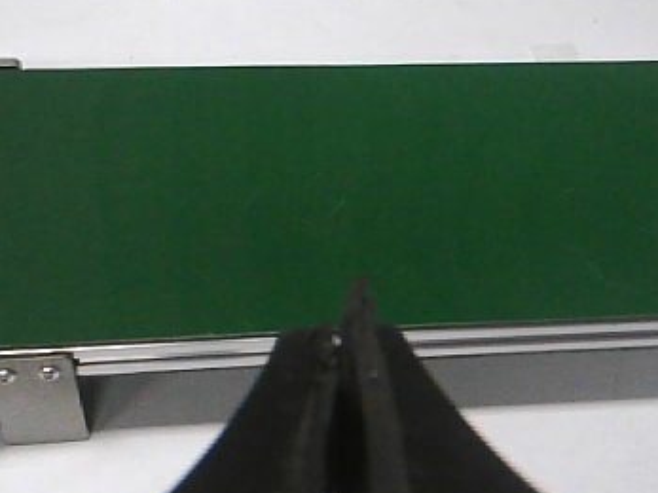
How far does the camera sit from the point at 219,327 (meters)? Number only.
0.356
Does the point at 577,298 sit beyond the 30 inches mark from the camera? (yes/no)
No.
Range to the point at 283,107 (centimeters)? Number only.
43.0
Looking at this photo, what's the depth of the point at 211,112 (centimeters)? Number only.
42.4
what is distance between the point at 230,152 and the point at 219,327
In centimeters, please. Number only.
9.0
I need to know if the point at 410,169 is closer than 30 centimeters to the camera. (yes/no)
No.
